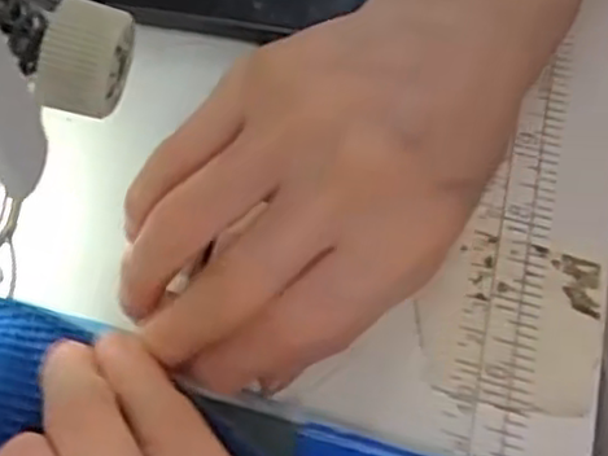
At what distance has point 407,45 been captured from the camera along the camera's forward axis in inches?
8.63

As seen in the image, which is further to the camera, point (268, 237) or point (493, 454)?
point (493, 454)

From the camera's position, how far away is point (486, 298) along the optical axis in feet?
0.868

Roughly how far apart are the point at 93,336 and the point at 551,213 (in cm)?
15.1

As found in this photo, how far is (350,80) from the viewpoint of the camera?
0.210 metres

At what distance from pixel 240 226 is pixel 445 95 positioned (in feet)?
0.212

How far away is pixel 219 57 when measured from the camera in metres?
0.273

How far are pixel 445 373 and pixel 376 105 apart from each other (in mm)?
92

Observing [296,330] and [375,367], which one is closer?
[296,330]

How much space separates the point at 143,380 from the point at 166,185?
52mm

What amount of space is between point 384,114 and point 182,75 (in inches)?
3.63

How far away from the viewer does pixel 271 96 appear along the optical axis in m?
0.206

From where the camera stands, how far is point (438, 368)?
257 millimetres

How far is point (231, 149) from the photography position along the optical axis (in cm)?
20.8

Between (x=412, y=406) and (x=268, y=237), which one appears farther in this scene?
(x=412, y=406)

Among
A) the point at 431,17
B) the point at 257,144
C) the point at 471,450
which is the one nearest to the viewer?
the point at 257,144

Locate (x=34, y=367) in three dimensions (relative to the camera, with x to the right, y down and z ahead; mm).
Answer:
(-79, 41, 238)

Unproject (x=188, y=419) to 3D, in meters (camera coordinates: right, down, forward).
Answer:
(-0.030, 0.048, 0.211)

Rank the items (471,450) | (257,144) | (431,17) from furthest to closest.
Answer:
(471,450) → (431,17) → (257,144)

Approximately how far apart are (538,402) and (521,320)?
24 millimetres

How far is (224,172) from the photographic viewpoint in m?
0.208

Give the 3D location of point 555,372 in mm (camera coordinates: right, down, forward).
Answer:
(74, 42, 261)

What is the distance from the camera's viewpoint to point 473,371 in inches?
10.15
